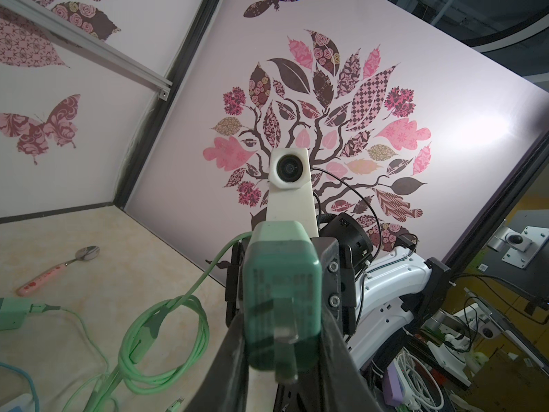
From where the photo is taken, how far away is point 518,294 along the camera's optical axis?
1.867 ft

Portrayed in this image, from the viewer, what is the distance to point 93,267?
55.8cm

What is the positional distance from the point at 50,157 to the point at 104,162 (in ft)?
0.516

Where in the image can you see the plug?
(283, 296)

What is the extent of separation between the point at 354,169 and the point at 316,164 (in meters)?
0.123

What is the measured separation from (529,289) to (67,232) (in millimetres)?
1135

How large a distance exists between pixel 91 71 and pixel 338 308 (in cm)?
75.4

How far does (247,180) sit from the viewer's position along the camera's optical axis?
80.9 centimetres

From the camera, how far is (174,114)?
2.702 feet

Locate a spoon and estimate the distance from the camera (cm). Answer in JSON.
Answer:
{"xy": [56, 271], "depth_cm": 49.0}

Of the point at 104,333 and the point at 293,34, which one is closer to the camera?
the point at 104,333

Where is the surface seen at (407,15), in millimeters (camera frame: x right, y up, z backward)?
(395, 528, -654)

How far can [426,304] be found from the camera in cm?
39.7

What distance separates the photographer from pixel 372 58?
68.9cm

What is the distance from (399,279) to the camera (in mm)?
353

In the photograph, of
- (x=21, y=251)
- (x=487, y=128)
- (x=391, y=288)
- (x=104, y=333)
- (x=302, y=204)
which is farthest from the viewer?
(x=487, y=128)

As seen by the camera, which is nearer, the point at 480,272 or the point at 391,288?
the point at 391,288

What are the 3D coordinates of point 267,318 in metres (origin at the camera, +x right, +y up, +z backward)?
(-0.002, -0.033, -0.073)

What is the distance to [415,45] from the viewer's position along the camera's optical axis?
0.661 meters
